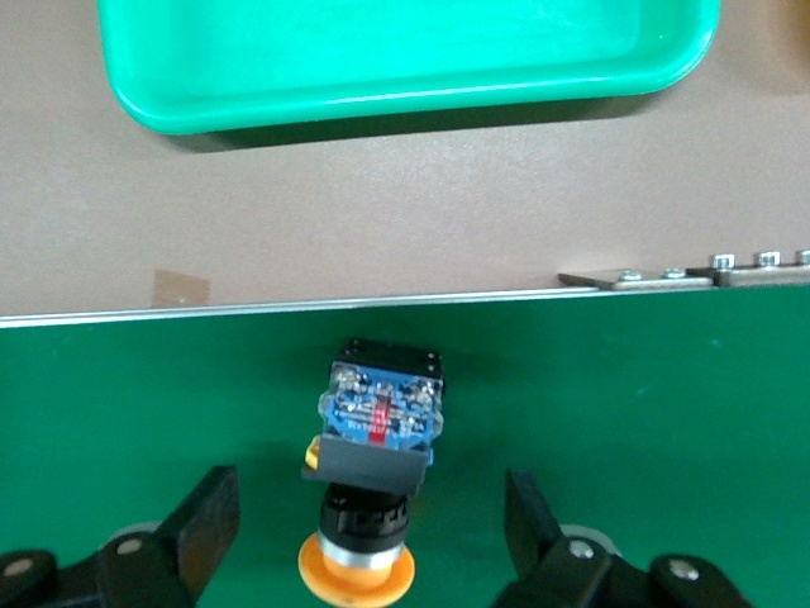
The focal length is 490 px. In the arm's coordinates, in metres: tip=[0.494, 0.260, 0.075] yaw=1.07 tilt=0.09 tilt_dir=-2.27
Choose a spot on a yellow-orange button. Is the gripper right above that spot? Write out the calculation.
Yellow-orange button: at (360, 584)
Going straight down, the gripper lands at: (375, 484)
Gap right in the picture ≈ -0.002 m
Gap up in the picture ≈ -0.022 m
Picture right, in the arm's axes = (cos(yaw), sin(yaw)) = (cos(1.07), sin(1.07)) = (0.480, 0.877)
Picture up, in the arm's axes = (-sin(yaw), cos(yaw)) = (-0.877, 0.480)
Move = gap right × picture right + gap up × picture up = -0.002 × (0.480, 0.877) + (-0.022) × (-0.877, 0.480) = (0.018, -0.012) m
New position = tip + move = (0.494, 0.260) + (0.018, -0.012) = (0.512, 0.248) m
Length of the move = √(0.018² + (-0.012)²) = 0.022 m
Lined up (within 0.02 m)? 0.022 ≥ 0.02, so no
